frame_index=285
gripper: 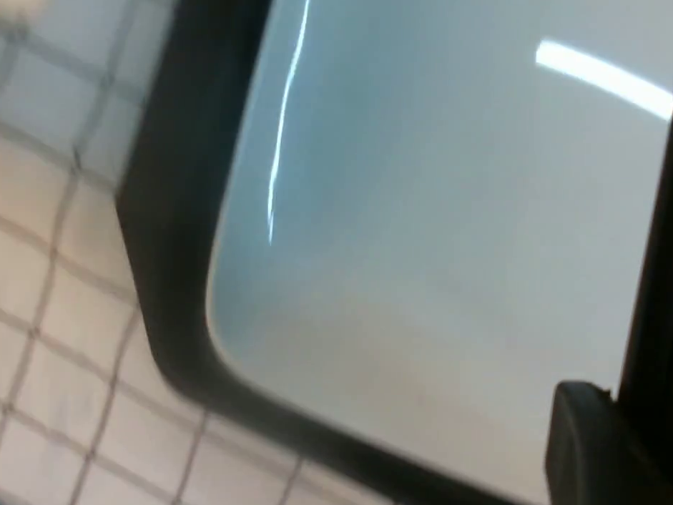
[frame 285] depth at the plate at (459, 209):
25.7 centimetres
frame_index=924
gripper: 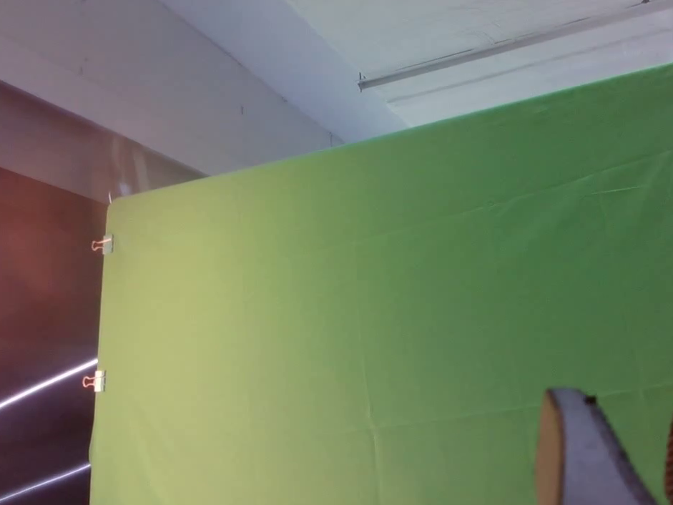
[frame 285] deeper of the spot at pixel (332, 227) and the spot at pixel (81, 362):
The spot at pixel (81, 362)
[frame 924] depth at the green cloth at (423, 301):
85.5 centimetres
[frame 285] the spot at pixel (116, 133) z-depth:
28.9 centimetres
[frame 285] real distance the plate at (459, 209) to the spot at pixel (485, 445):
9.8 centimetres
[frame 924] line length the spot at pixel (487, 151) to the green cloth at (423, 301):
22.0 centimetres
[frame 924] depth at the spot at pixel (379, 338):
87.0 centimetres
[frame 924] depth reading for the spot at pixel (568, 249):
78.4 centimetres
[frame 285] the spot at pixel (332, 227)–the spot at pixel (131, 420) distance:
13.4 centimetres
